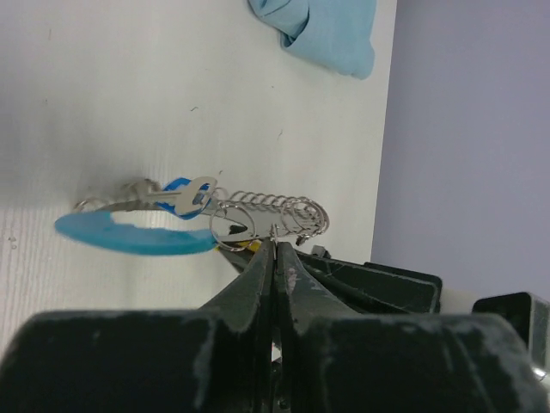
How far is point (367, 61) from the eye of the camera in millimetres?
520

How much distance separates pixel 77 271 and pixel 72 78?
5.37 inches

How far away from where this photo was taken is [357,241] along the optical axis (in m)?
0.663

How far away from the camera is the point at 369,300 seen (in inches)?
7.32

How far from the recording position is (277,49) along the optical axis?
1.315 ft

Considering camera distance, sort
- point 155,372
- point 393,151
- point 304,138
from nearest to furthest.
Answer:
point 155,372
point 304,138
point 393,151

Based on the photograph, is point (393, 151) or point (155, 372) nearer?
point (155, 372)

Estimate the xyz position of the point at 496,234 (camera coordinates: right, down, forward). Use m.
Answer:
(0.417, 0.055, 0.641)

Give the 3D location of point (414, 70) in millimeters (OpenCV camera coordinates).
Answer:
(296, -297, 733)

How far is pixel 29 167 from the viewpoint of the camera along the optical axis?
21.3 cm

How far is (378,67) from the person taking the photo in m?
0.659

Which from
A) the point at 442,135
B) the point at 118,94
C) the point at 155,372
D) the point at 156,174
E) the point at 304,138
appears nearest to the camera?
the point at 155,372

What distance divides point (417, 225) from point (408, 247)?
0.051m

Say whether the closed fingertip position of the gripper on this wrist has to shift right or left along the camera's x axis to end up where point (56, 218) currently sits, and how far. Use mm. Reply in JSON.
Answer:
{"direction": "left", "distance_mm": 152}

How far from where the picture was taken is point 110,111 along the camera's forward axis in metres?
0.251

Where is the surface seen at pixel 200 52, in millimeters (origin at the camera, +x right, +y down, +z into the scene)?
(-74, -143, 312)

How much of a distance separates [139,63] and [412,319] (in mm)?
292

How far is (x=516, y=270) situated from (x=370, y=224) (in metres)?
0.278

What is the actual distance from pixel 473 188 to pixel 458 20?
0.346 m

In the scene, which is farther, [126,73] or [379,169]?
[379,169]

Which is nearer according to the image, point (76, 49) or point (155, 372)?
point (155, 372)

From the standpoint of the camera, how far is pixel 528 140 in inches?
24.09

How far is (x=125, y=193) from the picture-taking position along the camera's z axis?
0.266 metres

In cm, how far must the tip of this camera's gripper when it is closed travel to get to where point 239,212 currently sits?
3.7

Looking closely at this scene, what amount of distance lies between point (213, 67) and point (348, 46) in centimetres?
21.3

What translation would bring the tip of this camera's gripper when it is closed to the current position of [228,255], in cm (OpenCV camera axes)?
(-2.5, 0.7, 2.8)

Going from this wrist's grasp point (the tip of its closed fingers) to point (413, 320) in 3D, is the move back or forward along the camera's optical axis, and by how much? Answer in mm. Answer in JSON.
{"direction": "back", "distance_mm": 116}
